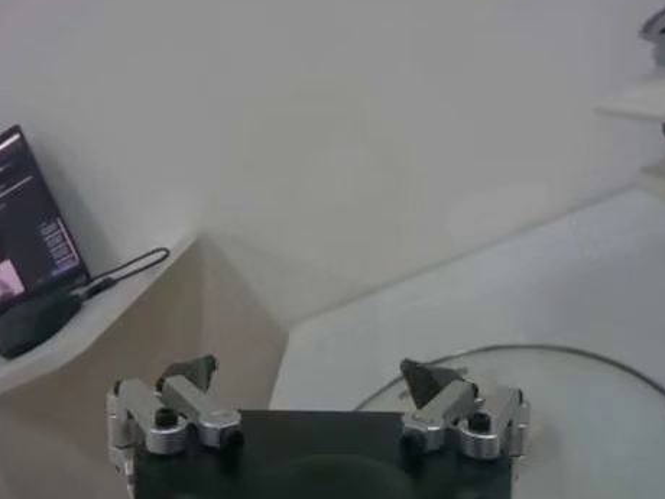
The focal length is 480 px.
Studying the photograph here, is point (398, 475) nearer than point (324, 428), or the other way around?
point (398, 475)

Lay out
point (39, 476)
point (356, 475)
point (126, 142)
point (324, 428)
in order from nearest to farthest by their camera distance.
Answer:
point (356, 475)
point (324, 428)
point (126, 142)
point (39, 476)

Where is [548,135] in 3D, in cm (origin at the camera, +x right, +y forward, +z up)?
(27.0, 62.0, 14.3)

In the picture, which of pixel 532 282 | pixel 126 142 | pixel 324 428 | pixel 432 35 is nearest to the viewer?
pixel 324 428

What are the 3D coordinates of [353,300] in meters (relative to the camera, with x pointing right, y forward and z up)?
(0.030, 0.718, -0.076)

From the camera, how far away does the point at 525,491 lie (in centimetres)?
32.5

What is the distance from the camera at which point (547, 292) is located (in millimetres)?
516

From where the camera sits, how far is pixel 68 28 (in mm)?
626

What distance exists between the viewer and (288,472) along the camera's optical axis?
0.439 ft

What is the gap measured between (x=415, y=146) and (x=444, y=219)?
107 millimetres

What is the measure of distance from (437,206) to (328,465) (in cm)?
55.6

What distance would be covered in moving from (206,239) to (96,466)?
0.540 meters

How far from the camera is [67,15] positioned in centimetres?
62.1

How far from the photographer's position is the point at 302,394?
547 millimetres

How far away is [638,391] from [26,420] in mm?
977

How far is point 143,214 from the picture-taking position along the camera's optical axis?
0.706 m

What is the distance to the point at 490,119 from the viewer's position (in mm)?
620

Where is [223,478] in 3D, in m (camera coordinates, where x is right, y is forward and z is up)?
(-0.031, 0.130, -0.064)

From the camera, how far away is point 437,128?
0.629 metres

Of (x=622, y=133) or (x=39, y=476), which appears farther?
(x=39, y=476)

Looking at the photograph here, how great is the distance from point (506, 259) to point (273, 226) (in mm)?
317

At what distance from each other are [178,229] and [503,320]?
0.470 meters

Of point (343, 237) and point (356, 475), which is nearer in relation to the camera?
point (356, 475)
